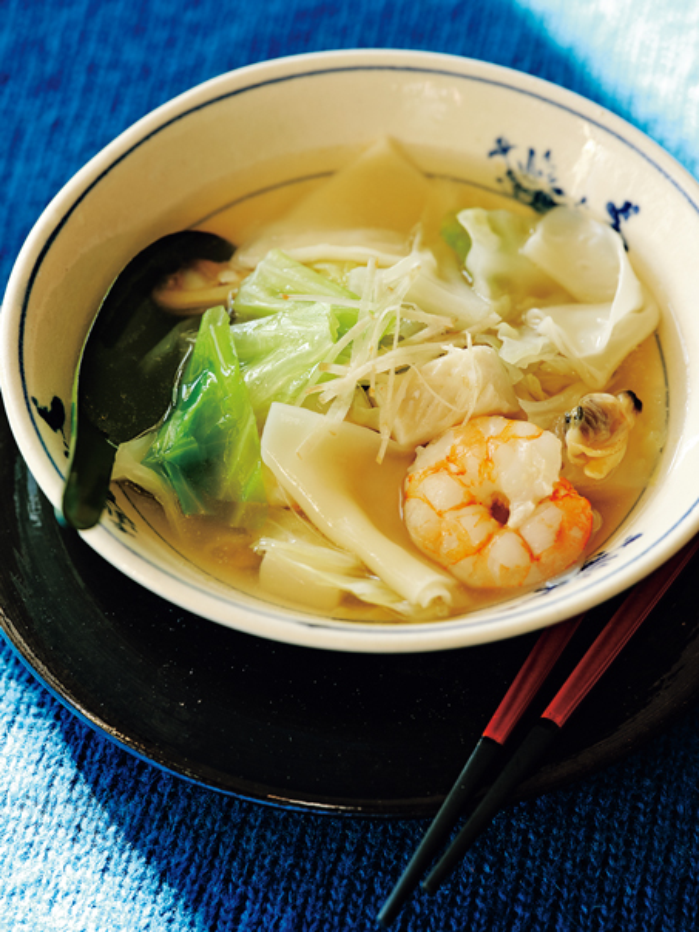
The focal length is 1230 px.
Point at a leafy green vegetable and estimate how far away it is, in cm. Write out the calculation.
Pixel: (212, 431)
Edge pixels: (210, 309), (212, 513)
Size in the image = √((212 - 210)² + (513 - 309)²) = 204 px
Real size ≈ 5.4 cm
Depth = focal length × real size / size in the image = 1230 × 5.4 / 204 = 32.6 cm
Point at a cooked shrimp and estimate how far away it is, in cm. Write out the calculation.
Pixel: (496, 505)
Edge pixels: (414, 462), (582, 551)
Size in the image = √((582 - 414)² + (551 - 462)²) = 190 px
Real size ≈ 4.8 cm
Depth = focal length × real size / size in the image = 1230 × 4.8 / 190 = 31.1 cm
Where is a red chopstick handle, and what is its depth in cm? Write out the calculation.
Pixel: (530, 678)
Edge pixels: (491, 739), (579, 614)
Size in the image = √((579 - 491)² + (739 - 614)²) = 153 px
Real size ≈ 3.6 cm
Depth = focal length × real size / size in the image = 1230 × 3.6 / 153 = 28.9 cm
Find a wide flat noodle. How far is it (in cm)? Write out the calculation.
Pixel: (352, 496)
Edge pixels: (273, 405), (445, 604)
Size in the image = √((445 - 273)² + (604 - 405)²) = 263 px
Real size ≈ 6.9 cm
Depth = focal length × real size / size in the image = 1230 × 6.9 / 263 = 32.3 cm
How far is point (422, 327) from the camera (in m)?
0.346
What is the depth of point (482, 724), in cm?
29.1
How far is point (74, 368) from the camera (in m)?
0.331
